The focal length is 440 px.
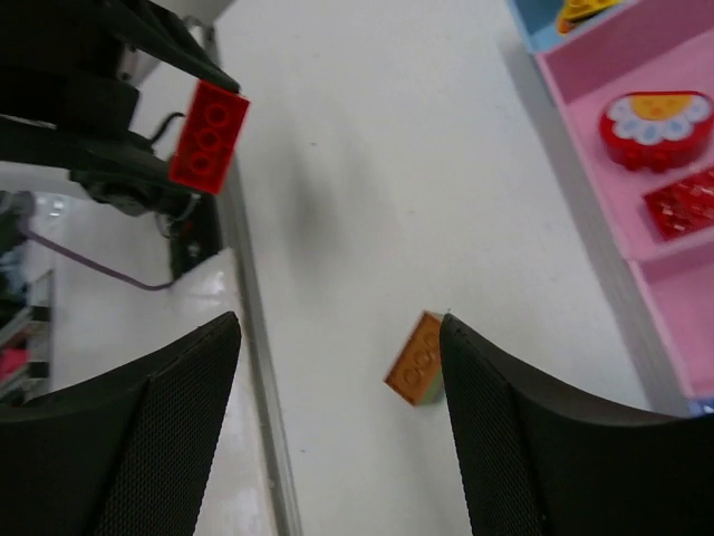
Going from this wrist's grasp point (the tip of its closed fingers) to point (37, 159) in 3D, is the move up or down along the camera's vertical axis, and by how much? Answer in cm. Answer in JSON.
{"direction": "up", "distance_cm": 8.4}

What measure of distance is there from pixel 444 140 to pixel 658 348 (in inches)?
9.37

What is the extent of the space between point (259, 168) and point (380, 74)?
0.187 meters

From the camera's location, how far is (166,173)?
28.1 cm

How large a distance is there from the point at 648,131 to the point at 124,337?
0.678 m

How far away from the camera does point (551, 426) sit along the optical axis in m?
0.064

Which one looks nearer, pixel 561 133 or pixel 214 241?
pixel 561 133

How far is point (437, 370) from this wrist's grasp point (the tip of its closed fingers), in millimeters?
181

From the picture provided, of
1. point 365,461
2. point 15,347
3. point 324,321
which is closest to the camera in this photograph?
point 365,461

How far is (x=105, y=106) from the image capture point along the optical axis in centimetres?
29.0

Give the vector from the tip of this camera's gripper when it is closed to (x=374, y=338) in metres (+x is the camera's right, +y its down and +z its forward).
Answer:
(0.022, 0.043, 0.255)

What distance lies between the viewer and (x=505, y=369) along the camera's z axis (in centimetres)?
9.6

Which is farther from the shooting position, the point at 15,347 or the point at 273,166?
the point at 15,347

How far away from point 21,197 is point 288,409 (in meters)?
0.733

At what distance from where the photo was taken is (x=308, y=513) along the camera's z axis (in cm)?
41.4

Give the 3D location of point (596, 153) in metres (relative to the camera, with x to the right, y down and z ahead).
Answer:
(0.176, -0.089, 0.320)

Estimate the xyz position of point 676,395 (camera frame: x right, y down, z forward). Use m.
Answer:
(0.201, 0.076, 0.272)

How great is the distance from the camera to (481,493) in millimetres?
100

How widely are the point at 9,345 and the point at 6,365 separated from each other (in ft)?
0.129

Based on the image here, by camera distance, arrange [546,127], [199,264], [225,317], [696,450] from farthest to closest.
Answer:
[199,264]
[546,127]
[225,317]
[696,450]

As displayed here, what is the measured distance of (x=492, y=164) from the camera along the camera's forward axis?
0.368m

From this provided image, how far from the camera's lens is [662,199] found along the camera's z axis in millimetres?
276

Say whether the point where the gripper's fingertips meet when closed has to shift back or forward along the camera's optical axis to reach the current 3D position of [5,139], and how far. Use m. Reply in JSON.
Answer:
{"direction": "forward", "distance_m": 0.090}

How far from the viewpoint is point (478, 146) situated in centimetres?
37.9

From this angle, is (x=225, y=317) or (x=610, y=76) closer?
(x=225, y=317)

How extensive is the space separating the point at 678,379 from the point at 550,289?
0.120m

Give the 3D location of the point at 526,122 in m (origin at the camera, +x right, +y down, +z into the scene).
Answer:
(0.139, -0.125, 0.358)
